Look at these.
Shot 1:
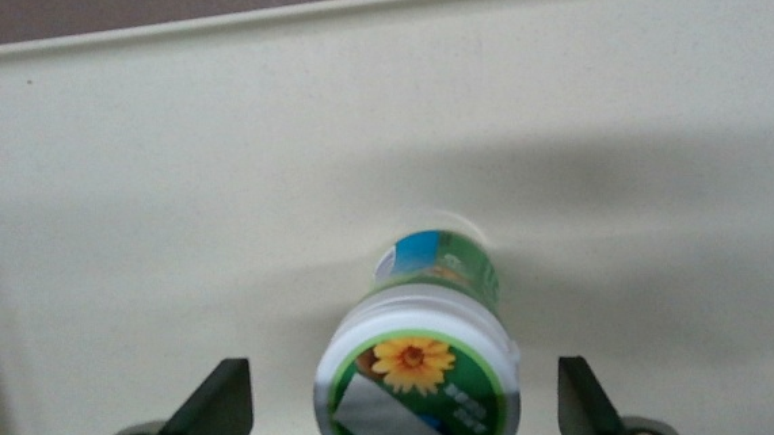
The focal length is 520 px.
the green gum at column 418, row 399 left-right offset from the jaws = right: 0.4 centimeters
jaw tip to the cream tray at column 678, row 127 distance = 13.5 centimeters
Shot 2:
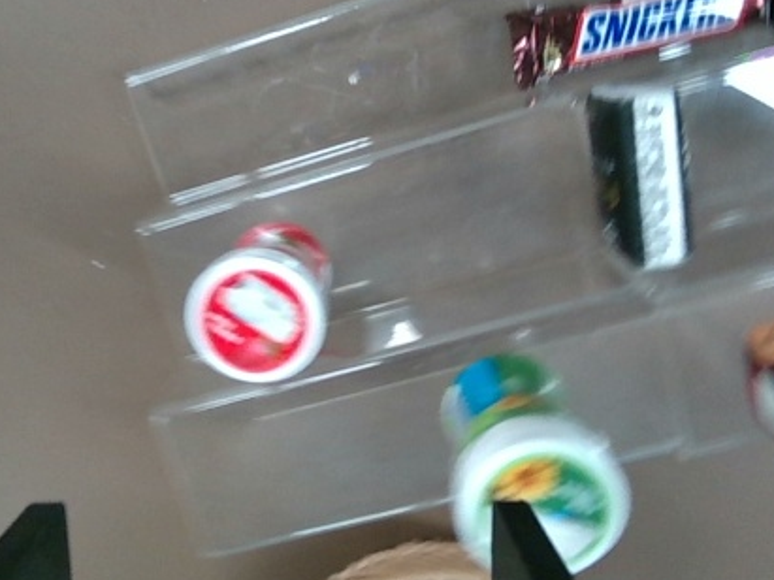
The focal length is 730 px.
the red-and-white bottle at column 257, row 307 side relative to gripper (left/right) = left
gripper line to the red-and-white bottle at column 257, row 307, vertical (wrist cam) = up: 1.5 centimeters
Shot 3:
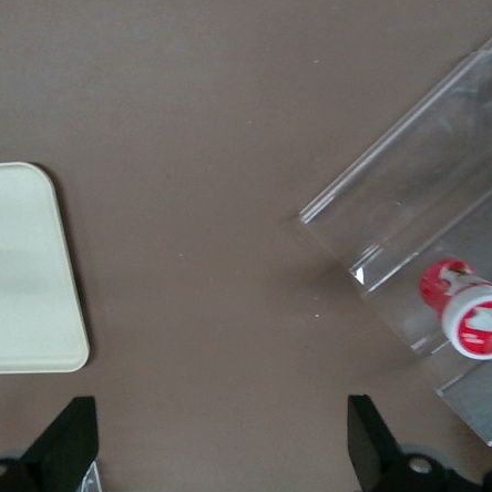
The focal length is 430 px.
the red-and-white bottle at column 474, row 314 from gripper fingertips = 23.1 centimeters
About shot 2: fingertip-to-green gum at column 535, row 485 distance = 12.0 centimeters
